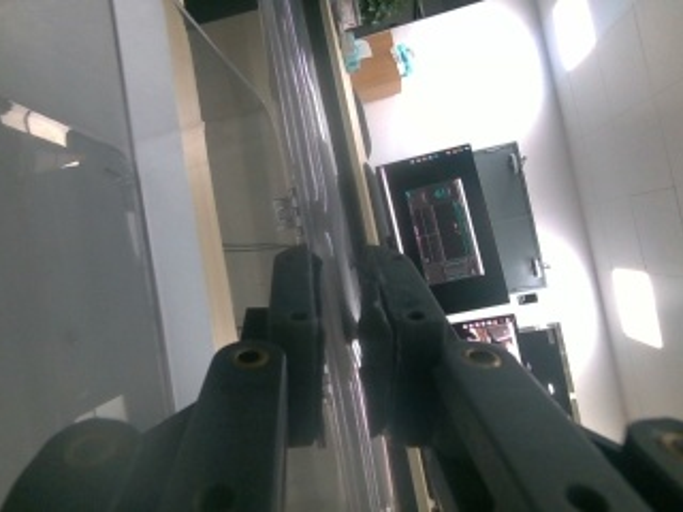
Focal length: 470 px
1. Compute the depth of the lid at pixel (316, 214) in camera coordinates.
From the lens, the lid at pixel (316, 214) is about 0.3 feet away.
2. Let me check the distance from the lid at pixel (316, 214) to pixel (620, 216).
The vector from the lid at pixel (316, 214) to pixel (620, 216) has a length of 13.3 feet.
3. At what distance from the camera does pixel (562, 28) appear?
The distance between the lens and pixel (562, 28) is 12.4 feet.
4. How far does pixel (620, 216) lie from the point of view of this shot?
Pixel (620, 216) appears at a camera distance of 11.8 feet.
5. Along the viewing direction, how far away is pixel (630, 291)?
Pixel (630, 291) appears at a camera distance of 12.0 feet.
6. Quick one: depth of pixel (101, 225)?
The depth of pixel (101, 225) is 0.8 feet.
